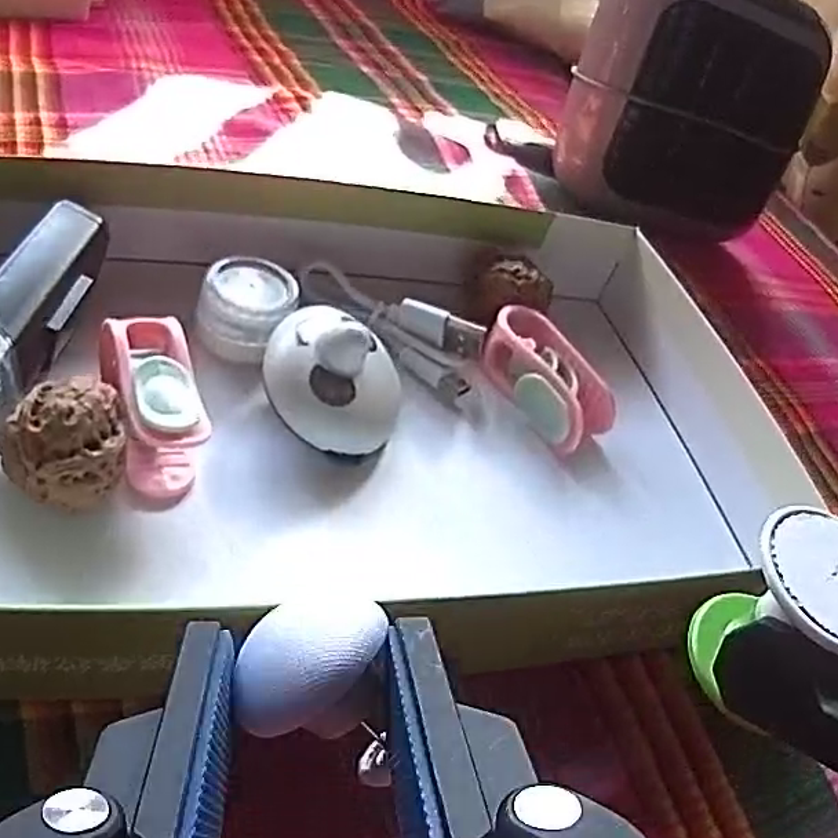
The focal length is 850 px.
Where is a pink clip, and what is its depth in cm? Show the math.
Pixel: (141, 354)
Edges: (135, 317), (180, 499)
Size in the image = sqrt((180 - 135)^2 + (499 - 317)^2) = 187 px
Physical size ≈ 4.8 cm
Depth = focal length * physical size / size in the image = 850 * 4.8 / 187 = 21.8 cm
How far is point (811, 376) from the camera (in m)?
0.327
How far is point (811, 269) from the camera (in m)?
0.418
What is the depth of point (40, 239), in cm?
20.7
